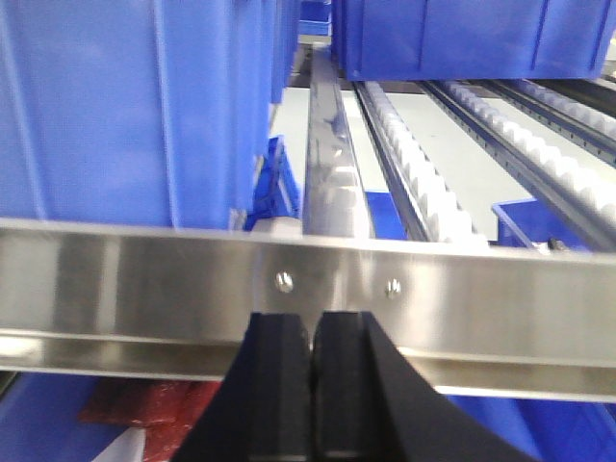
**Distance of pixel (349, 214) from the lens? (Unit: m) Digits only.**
0.294

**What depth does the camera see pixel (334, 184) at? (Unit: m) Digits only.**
0.340

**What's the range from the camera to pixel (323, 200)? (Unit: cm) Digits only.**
31.3

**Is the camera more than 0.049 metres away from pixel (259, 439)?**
Yes

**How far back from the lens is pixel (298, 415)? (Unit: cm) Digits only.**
7.6

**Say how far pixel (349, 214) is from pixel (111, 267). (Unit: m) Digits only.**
0.139

